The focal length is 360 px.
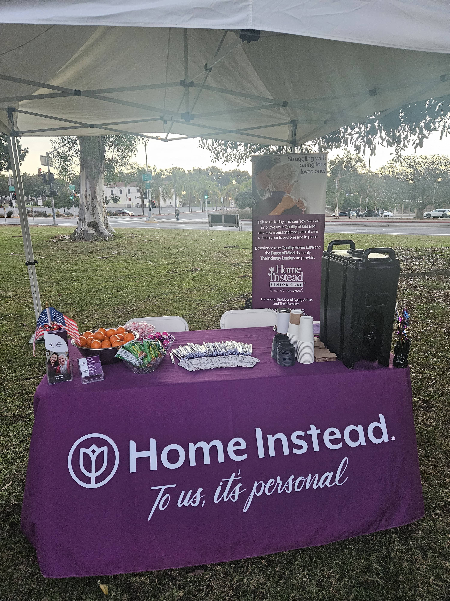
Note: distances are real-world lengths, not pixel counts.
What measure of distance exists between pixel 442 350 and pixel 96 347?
13.9 feet

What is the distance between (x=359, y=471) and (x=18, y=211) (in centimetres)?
417

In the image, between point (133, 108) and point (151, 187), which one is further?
point (151, 187)

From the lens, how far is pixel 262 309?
3.08m

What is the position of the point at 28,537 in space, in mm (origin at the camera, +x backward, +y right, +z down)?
(-1809, -980, 1182)

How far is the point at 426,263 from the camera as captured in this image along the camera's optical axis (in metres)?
9.89

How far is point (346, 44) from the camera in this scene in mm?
2639

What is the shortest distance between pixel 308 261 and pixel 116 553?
356 centimetres

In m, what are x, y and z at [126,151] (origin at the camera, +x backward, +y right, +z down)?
(-17.11, -4.65, -7.02)

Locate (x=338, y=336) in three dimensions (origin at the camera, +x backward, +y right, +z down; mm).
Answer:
(-2018, 630, 201)

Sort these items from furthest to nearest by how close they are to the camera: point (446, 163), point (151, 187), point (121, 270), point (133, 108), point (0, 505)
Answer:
1. point (151, 187)
2. point (446, 163)
3. point (121, 270)
4. point (133, 108)
5. point (0, 505)

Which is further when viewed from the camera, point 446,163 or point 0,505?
point 446,163

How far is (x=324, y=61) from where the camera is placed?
2.92m

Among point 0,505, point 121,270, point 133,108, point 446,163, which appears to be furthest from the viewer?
point 446,163

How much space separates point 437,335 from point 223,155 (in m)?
6.62

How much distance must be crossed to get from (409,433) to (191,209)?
65.9 metres

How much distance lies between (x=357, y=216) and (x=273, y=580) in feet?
134

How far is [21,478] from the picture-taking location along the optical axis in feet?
7.84

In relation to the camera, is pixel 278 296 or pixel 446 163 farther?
pixel 446 163

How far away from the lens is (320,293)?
222 centimetres

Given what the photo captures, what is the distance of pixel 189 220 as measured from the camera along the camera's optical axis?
31109 mm

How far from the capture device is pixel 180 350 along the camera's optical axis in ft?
6.98

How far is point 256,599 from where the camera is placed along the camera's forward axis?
5.32 ft
